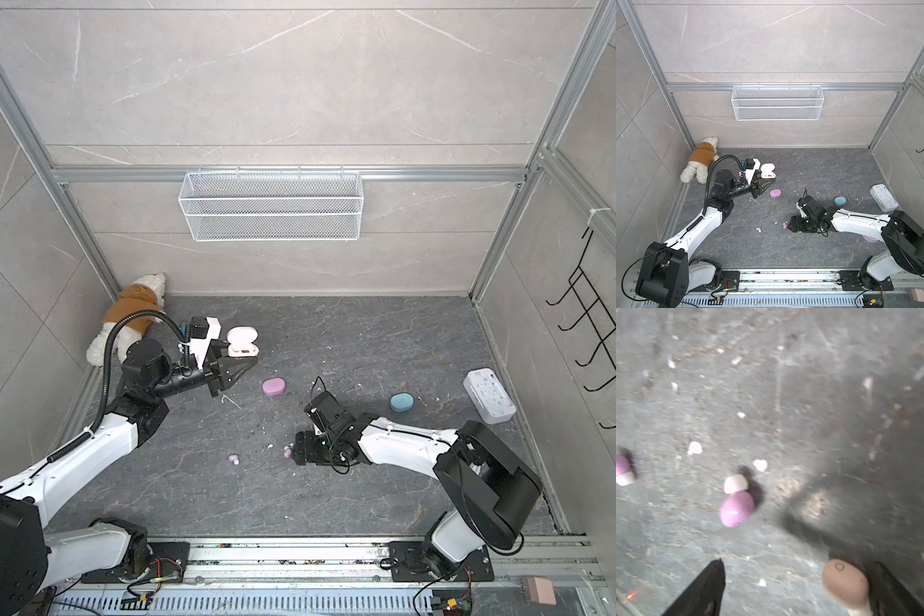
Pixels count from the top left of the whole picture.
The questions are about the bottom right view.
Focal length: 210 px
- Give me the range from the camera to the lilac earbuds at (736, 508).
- It's 11.0 centimetres away.
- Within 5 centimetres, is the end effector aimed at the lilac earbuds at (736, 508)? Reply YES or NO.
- YES
